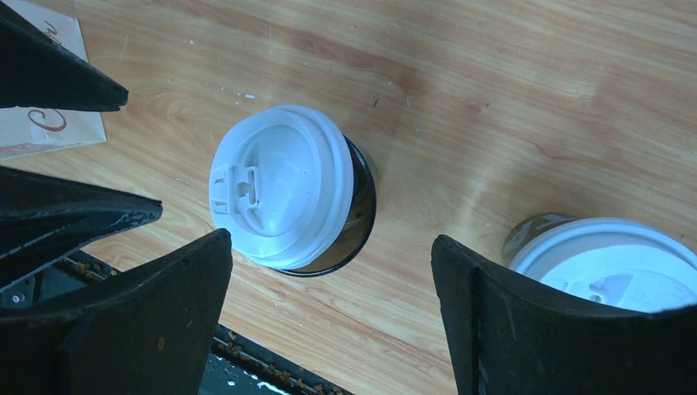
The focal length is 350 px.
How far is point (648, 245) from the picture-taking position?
147 millimetres

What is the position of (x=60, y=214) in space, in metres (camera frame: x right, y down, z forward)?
(-0.097, 0.006, 0.119)

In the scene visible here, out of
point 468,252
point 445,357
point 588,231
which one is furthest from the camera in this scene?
point 445,357

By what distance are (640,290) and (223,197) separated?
20.4cm

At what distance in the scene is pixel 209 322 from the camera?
124 mm

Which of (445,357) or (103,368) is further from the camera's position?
(445,357)

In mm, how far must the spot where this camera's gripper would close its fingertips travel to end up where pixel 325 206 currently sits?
24

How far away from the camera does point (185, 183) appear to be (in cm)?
32.1

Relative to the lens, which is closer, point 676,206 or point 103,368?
point 103,368

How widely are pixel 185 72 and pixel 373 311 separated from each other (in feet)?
0.85

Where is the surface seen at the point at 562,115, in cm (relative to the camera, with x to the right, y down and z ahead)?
(14.7, -5.4, 23.7)

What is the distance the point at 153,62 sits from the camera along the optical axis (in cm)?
31.0

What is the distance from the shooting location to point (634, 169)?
231mm

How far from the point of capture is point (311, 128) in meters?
0.17

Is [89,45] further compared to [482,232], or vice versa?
[89,45]

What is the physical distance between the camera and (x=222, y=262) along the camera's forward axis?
0.451ft

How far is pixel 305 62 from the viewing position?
0.904 ft

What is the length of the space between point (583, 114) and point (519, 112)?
40mm

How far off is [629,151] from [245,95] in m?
0.28

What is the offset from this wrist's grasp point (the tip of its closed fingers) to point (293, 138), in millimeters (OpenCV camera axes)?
(-20, -47, 29)

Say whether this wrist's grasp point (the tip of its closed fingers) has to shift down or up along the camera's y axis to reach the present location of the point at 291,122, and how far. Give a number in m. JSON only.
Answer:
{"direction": "up", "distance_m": 0.055}

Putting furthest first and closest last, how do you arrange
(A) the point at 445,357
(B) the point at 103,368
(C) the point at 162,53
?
(C) the point at 162,53
(A) the point at 445,357
(B) the point at 103,368

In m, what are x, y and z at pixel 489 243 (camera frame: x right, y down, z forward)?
(0.108, 0.035, 0.262)

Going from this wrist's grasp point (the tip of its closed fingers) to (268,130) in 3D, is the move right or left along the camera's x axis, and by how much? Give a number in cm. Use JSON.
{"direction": "left", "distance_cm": 3.5}

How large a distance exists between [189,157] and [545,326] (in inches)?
12.34

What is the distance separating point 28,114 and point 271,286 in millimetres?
235

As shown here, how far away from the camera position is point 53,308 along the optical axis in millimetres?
69
